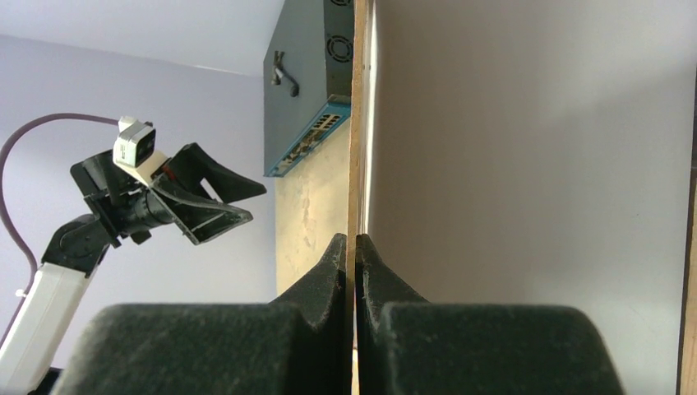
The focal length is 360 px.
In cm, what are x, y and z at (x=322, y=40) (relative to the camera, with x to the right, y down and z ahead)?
(-4.2, -20.7, 45.2)

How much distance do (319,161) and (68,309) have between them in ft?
1.327

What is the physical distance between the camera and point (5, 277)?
29.05 inches

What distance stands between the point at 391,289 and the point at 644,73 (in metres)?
0.166

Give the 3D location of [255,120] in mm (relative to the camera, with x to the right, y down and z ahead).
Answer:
(-276, -229, 984)

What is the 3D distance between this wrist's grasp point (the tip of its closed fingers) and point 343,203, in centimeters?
35.1

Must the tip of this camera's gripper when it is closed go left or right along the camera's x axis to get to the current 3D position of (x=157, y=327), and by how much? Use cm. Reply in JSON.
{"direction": "left", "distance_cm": 1.7}

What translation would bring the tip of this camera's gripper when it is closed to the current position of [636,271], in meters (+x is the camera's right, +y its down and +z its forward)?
(0.132, 0.017, 0.014)

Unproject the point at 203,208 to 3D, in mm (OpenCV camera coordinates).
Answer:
(-191, 6, 449)

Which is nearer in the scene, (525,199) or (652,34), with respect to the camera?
(652,34)

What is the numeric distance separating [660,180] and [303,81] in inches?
18.28

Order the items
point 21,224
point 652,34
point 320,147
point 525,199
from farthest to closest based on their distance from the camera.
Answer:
point 21,224 → point 320,147 → point 525,199 → point 652,34

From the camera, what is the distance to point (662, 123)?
15.5cm

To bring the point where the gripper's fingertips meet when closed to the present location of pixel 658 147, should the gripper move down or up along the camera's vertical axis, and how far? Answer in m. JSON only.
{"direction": "up", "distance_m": 0.040}

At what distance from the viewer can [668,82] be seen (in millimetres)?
153

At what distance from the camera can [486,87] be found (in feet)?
0.818

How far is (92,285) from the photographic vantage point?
2.605 ft

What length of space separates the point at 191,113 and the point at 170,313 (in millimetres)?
1008

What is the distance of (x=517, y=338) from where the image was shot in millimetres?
32

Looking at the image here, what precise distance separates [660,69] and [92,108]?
3.385 ft

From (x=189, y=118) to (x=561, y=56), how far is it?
91.3cm

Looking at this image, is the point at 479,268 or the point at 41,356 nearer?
the point at 479,268

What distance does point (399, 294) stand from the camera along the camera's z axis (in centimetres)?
8.4

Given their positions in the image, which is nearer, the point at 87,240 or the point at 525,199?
the point at 525,199

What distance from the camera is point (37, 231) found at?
2.529ft

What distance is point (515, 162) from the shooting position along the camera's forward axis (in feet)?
0.748

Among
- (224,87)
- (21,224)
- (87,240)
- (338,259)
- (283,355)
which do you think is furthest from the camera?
(224,87)
